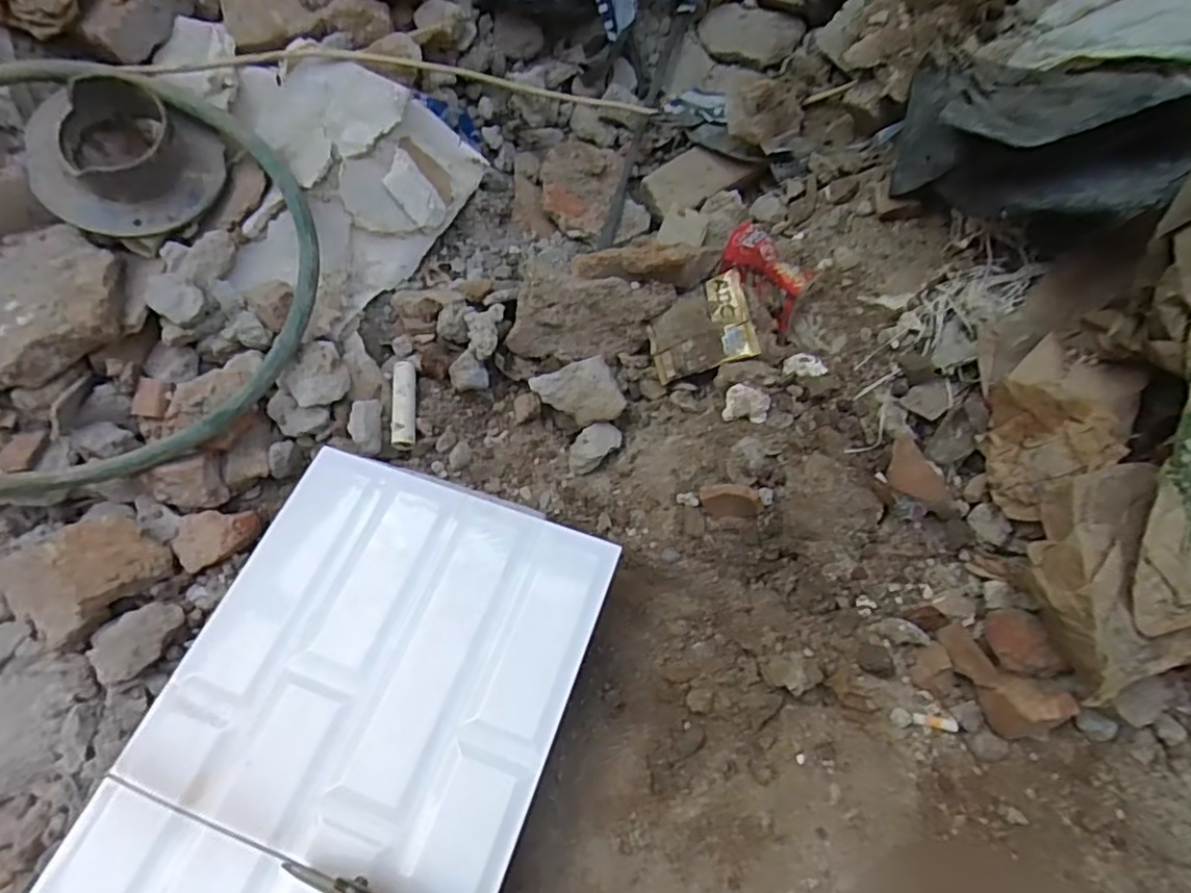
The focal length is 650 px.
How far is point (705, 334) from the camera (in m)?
0.64
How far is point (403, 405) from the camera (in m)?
0.65
